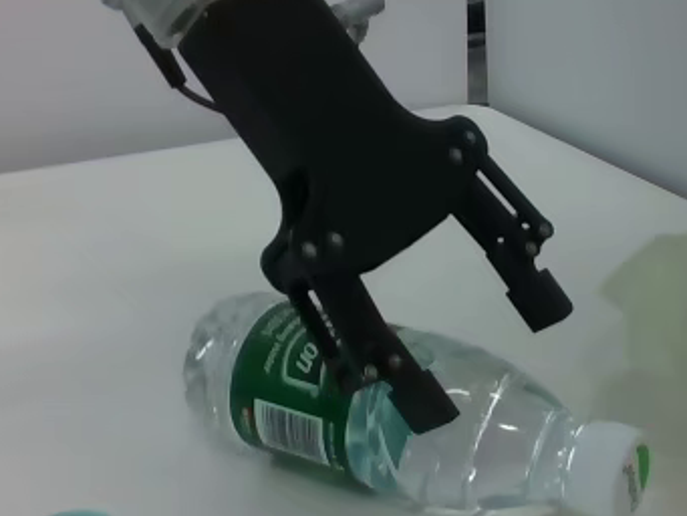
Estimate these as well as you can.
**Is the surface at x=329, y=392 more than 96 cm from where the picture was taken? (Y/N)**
N

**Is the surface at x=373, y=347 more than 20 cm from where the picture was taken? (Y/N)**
Y

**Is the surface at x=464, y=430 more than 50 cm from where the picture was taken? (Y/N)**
N

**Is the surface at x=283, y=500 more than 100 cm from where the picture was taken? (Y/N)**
N

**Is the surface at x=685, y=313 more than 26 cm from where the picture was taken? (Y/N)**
Y

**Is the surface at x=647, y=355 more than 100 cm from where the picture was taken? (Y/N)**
N

